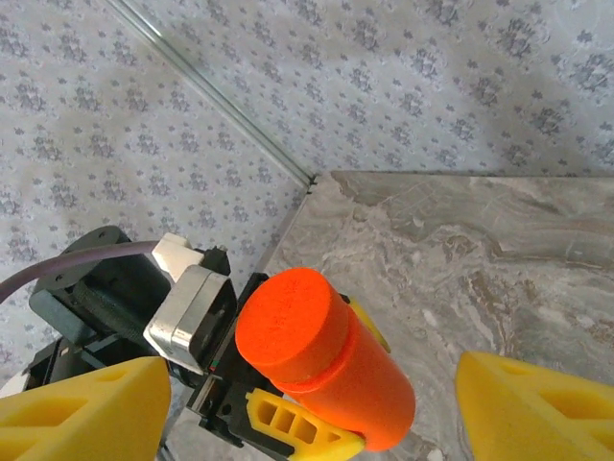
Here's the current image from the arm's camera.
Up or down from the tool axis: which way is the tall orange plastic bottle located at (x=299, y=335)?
down
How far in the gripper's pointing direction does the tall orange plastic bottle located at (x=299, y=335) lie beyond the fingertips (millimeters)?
50
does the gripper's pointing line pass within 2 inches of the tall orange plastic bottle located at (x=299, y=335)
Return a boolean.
true
